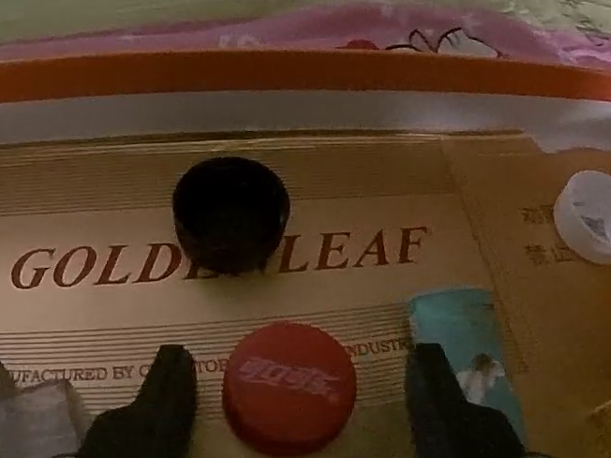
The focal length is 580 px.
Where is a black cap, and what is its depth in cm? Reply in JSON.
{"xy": [230, 210], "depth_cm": 15.0}
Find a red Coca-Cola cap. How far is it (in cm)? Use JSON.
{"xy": [290, 388], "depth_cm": 11.5}
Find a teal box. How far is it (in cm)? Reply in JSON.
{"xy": [467, 344], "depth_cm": 12.9}
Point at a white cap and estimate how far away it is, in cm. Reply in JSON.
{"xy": [598, 214], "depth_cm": 16.6}
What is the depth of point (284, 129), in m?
0.17
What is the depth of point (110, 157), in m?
0.16
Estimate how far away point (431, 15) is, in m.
0.24
